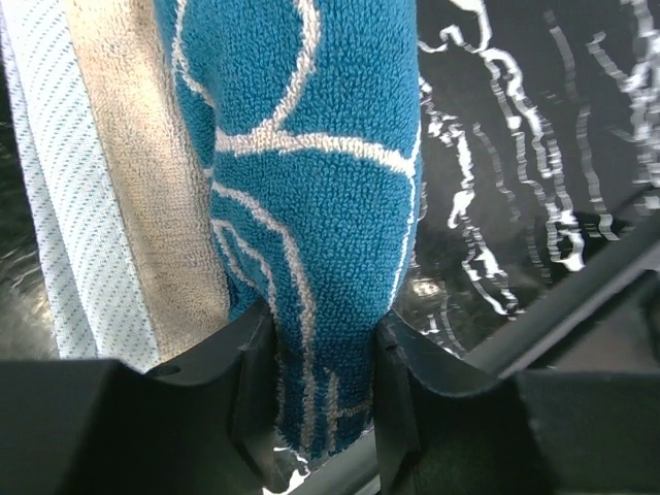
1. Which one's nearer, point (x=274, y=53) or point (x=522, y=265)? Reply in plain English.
Point (x=274, y=53), by the look of it.
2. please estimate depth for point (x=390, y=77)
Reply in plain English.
About 3.8 in.
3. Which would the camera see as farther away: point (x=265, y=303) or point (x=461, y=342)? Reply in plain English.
Point (x=461, y=342) is further away.
